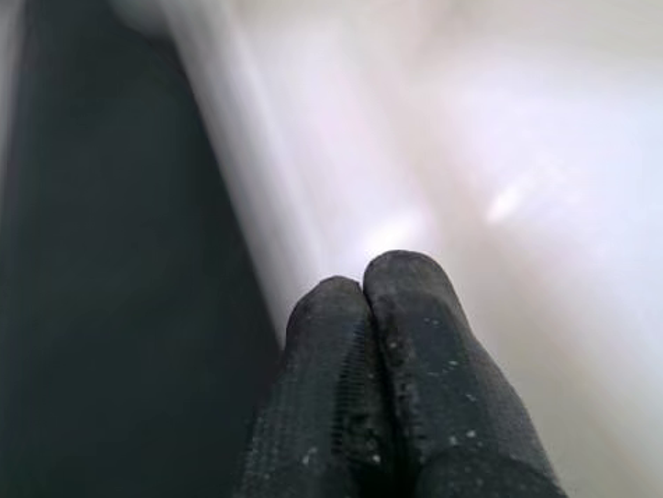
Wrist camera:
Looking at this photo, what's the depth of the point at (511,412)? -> Roughly 0.069 m.
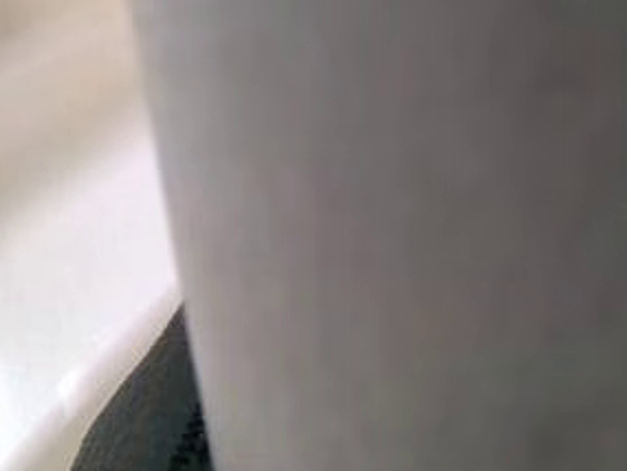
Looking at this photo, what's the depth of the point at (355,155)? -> Roughly 0.050 m.
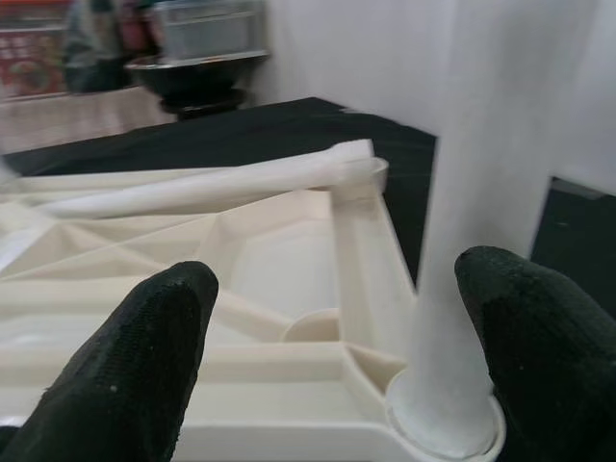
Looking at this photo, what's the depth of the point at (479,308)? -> Roughly 0.088 m.
